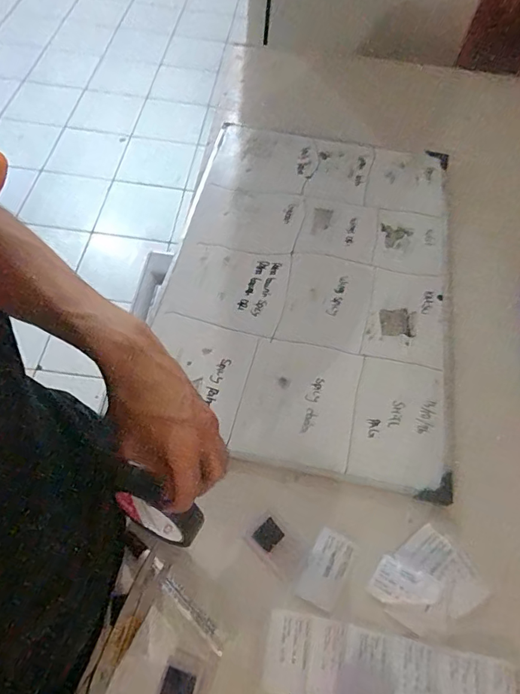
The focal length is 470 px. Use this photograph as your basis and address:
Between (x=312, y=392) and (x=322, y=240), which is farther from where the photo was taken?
(x=322, y=240)

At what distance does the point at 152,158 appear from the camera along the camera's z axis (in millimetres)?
1878

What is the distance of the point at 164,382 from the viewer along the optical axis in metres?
0.370

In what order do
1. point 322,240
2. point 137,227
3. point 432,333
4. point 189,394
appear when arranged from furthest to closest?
point 137,227 → point 322,240 → point 432,333 → point 189,394

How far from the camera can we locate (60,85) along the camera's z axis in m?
1.997

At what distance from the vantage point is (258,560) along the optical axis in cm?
47.3

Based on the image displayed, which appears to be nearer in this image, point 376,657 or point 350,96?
point 376,657

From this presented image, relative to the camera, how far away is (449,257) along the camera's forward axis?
2.230ft

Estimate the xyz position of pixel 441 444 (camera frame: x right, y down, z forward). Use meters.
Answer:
(0.208, 0.112, 0.542)

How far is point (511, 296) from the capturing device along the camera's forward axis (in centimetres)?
65.6

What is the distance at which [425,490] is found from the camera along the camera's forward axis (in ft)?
1.695

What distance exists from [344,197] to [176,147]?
56.17 inches

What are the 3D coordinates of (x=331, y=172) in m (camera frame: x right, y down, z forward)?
(0.115, -0.282, 0.764)

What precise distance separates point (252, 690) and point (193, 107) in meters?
2.135

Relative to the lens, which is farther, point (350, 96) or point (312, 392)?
point (350, 96)

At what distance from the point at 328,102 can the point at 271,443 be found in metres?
0.845

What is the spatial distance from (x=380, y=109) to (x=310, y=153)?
33.3 cm

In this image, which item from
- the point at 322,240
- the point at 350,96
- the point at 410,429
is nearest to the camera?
the point at 410,429

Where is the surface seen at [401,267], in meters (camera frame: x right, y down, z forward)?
(0.202, -0.113, 0.673)

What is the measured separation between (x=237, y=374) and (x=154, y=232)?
133.5cm

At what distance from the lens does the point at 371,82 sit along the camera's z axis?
946 millimetres

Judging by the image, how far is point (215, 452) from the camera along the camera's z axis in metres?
0.380

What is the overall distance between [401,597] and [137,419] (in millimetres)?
312
